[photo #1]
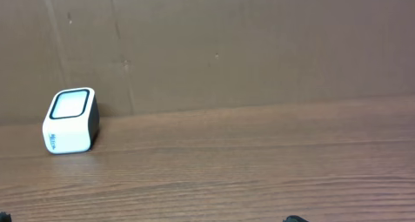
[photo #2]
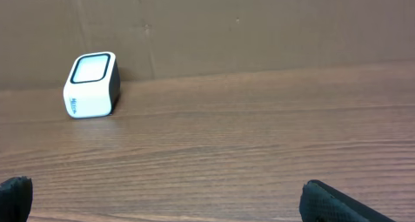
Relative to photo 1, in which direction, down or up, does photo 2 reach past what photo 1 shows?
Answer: Down
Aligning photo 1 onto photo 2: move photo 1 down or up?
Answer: Up
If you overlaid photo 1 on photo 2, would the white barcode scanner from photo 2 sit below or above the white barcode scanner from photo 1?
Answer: Above
